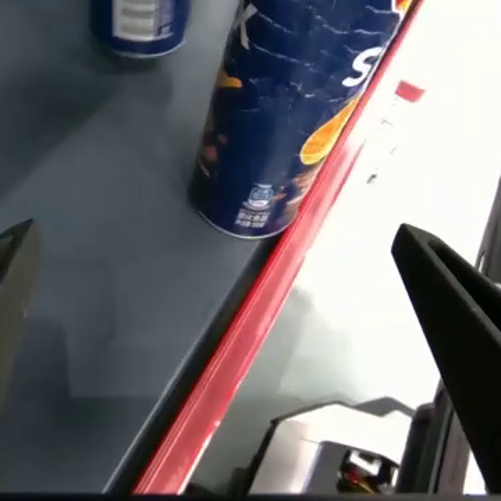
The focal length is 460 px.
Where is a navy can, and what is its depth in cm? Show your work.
Position in the image: (138, 27)
Endpoints: (91, 29), (185, 29)
Apparent span = 185 - 91 = 94 px
Physical span ~ 6.0 cm
Distance from the camera = focal length * physical span / apparent span = 460 * 6.0 / 94 = 29.4 cm
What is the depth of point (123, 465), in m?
0.197
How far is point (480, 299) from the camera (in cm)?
9.8
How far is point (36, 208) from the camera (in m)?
0.255
